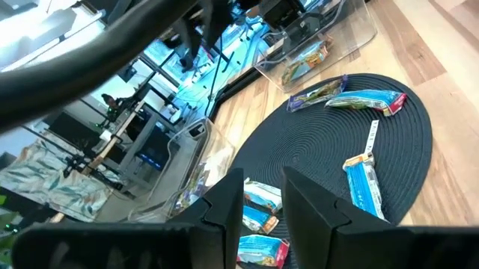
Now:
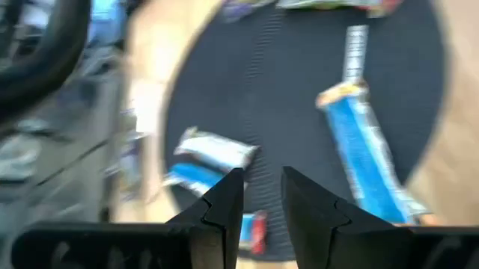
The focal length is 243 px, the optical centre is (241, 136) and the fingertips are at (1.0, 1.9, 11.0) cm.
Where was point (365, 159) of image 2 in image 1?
[364, 201]
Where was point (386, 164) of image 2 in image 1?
[378, 205]
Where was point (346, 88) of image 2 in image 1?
[361, 157]
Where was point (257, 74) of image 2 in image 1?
[304, 145]
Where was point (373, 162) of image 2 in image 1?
[369, 204]
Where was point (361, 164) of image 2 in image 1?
[362, 205]
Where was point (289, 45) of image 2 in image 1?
[329, 129]
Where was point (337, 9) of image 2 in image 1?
[365, 109]
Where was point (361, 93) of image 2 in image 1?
[369, 160]
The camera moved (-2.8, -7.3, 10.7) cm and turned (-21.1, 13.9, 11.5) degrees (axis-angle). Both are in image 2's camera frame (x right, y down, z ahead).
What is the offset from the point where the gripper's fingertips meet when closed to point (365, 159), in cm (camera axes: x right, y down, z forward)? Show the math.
Same point in image 1: (364, 201)
Lens distortion: small
Without the rotation = (364, 201) rotated by (21.1, -13.9, -11.5) degrees = (296, 91)
Shift in x = 296 − 365 = -69 px
Pixels from centre = 296 − 241 = 55 px
Depth = (focal length × move right − pixels from centre × move ahead) / shift = (243 × (-2.8) − 55 × 10.7) / (-69) = (-680.4 − 588.5) / (-69) = -1268.9 / (-69) = 18.4 cm
Right of the camera = (x − centre x) × depth / focal length = (365 − 241) × 18.4 / 243 = 9.4 cm
Down from the camera = (y − centre y) × depth / focal length = (159 − 136) × 18.4 / 243 = 1.7 cm
Offset = (right, down, depth) − fingertips = (9.4, 1.7, 18.4) − (1.0, 1.9, 11.0) = (8.4, -0.2, 7.4) cm
Between the fingers? no
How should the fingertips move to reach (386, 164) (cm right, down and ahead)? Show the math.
Same point in image 1: (378, 205)
Lens distortion: small
Without the rotation = (378, 205) rotated by (21.1, -13.9, -11.5) degrees = (308, 92)
Shift in x = 308 − 386 = -78 px
Pixels from centre = 308 − 241 = 67 px
Depth = (focal length × move right − pixels from centre × move ahead) / shift = (243 × (-2.8) − 67 × 10.7) / (-78) = (-680.4 − 716.9) / (-78) = -1397.3 / (-78) = 17.9 cm
Right of the camera = (x − centre x) × depth / focal length = (386 − 241) × 17.9 / 243 = 10.7 cm
Down from the camera = (y − centre y) × depth / focal length = (164 − 136) × 17.9 / 243 = 2.1 cm
Offset = (right, down, depth) − fingertips = (10.7, 2.1, 17.9) − (1.0, 1.9, 11.0) = (9.7, 0.2, 6.9) cm
Between the fingers? no
